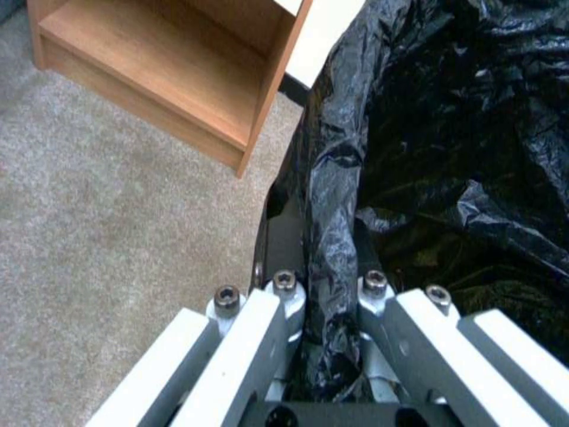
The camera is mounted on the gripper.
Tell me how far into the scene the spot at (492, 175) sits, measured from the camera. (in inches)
About 7.9 in from the camera.
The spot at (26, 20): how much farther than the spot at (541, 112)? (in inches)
14.0 in farther.
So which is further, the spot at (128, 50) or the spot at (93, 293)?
Farther: the spot at (128, 50)
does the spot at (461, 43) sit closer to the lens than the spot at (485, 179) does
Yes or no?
yes
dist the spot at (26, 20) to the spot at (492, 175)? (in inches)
I get 29.4 in.
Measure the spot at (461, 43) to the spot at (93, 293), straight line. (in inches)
Looks like 17.6 in.
